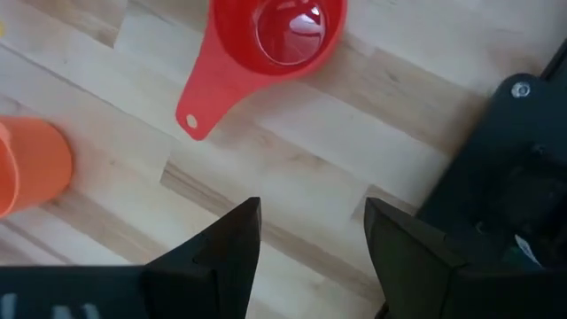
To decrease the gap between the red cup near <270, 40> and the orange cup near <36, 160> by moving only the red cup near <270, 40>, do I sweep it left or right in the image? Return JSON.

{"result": "left"}

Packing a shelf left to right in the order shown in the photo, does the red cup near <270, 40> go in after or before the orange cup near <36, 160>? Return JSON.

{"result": "after"}

